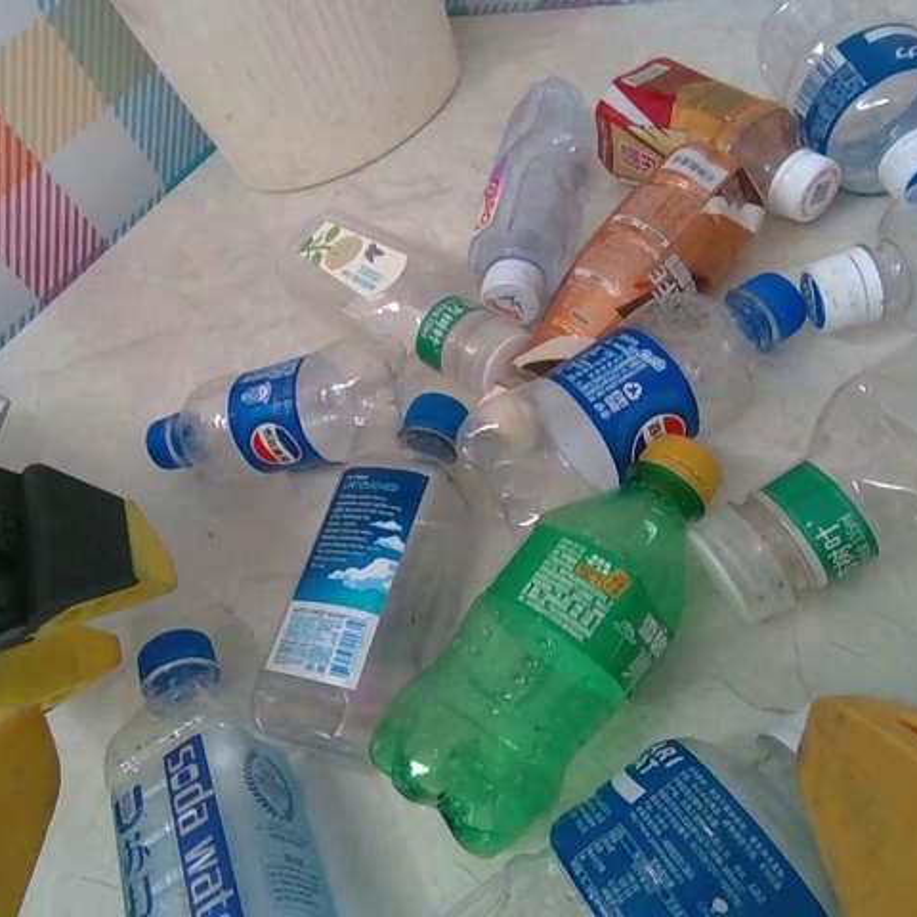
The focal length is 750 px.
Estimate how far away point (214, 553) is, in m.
0.400
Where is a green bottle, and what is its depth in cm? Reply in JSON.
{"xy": [547, 660], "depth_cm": 23.5}
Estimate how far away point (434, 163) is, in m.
0.559
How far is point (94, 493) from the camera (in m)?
0.274
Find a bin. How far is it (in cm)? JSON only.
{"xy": [308, 67], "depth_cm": 53.0}
